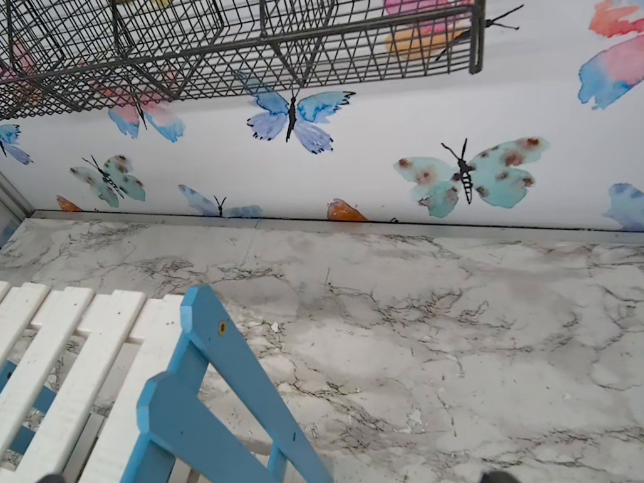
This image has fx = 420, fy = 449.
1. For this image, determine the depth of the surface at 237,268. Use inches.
22.3 inches
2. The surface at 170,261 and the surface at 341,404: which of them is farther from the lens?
The surface at 170,261
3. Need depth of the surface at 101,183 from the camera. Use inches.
26.3 inches
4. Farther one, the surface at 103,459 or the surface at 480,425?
The surface at 480,425
